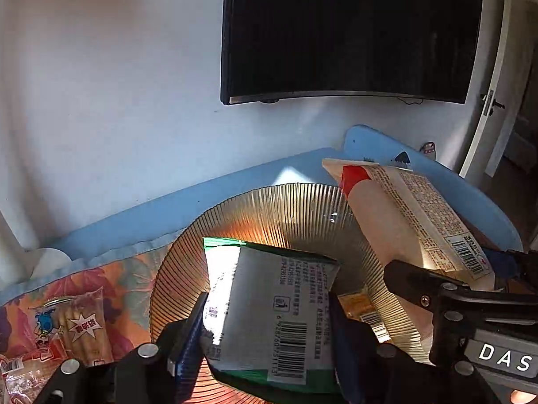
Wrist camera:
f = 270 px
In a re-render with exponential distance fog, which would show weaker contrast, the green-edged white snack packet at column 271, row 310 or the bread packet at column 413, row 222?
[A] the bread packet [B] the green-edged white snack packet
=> [A]
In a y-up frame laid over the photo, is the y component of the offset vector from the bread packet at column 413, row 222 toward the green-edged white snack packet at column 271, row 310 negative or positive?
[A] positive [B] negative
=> [B]
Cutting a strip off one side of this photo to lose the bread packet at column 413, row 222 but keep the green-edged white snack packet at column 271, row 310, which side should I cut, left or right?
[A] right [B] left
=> [A]
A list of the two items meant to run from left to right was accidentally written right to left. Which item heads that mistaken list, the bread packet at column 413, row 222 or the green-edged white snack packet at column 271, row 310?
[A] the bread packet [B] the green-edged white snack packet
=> [A]
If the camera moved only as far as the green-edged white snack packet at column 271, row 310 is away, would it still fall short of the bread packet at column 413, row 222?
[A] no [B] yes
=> [B]
